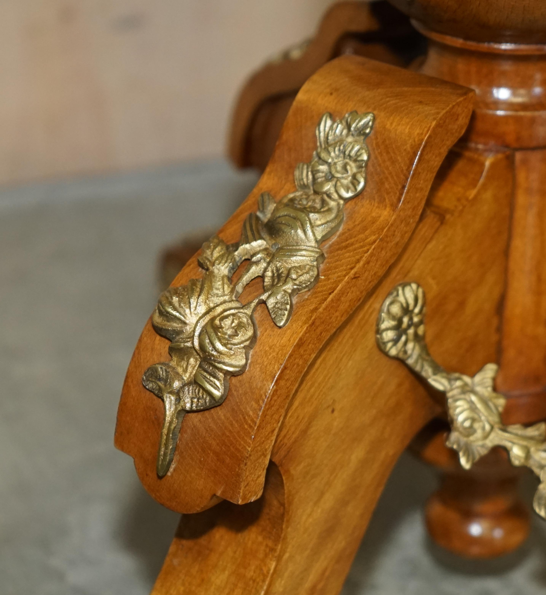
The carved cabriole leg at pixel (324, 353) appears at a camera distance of 48.4 cm.
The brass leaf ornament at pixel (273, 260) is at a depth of 47.7 cm.
